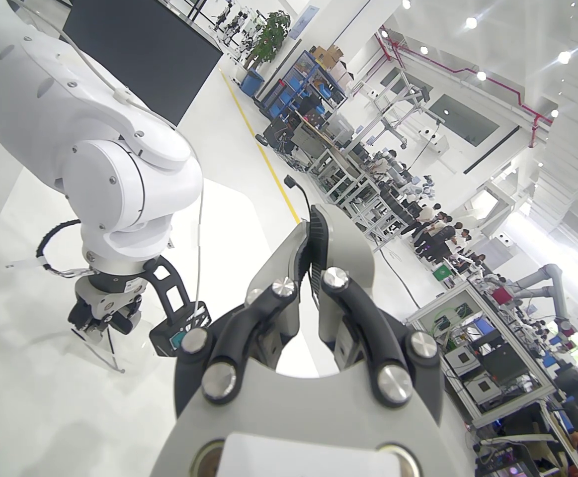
pixel (383, 263) camera depth	4.26m
depth reading for pixel (389, 126)	5.18m
depth gap pixel (53, 339) vs pixel (72, 159)	0.13m
sensor-to-pixel (388, 94) distance	5.44m
